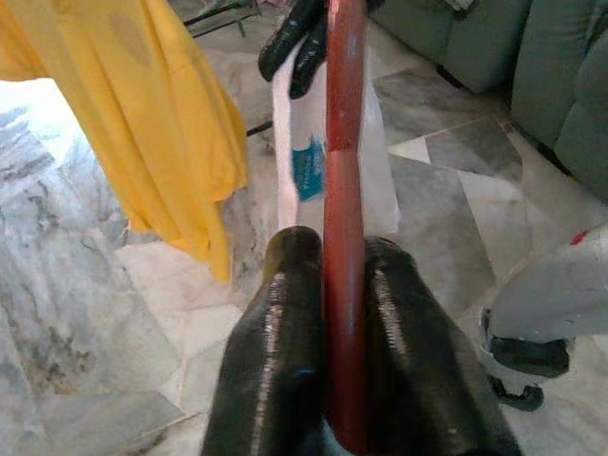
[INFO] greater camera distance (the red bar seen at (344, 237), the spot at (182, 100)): the spot at (182, 100)
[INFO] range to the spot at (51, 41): 53.3 cm
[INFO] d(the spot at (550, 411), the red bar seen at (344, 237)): 89.2 cm
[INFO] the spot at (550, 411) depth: 74.7 cm
